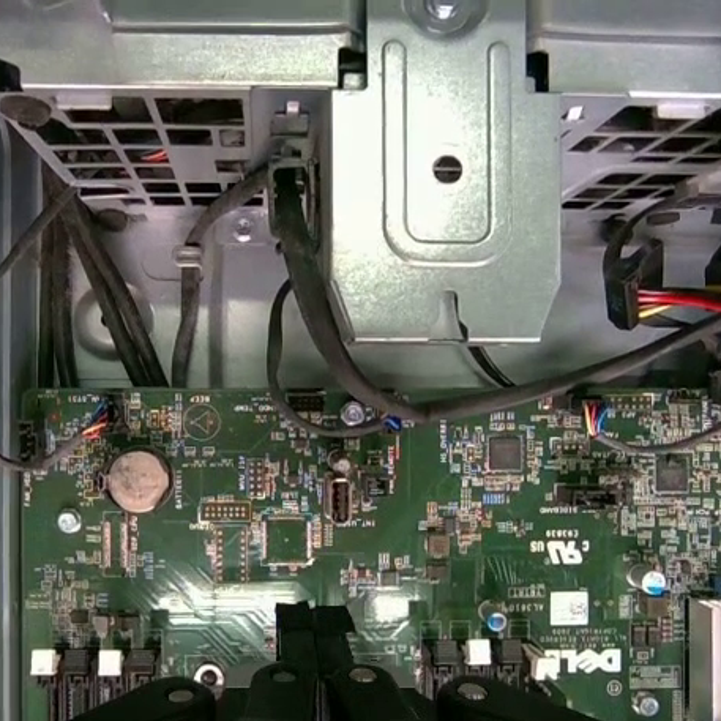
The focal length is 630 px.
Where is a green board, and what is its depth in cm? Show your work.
Pixel: (459, 516)
Opposite edges: (23, 505), (709, 588)
Apparent size = √((709 - 23)² + (588 - 505)²) = 691 px
Real size ≈ 23.6 cm
Distance from the camera = focal length · real size / apparent size = 630 · 23.6 / 691 = 21.5 cm
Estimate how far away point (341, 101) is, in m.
0.13
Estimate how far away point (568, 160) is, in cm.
17.0
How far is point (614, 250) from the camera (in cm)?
19.2
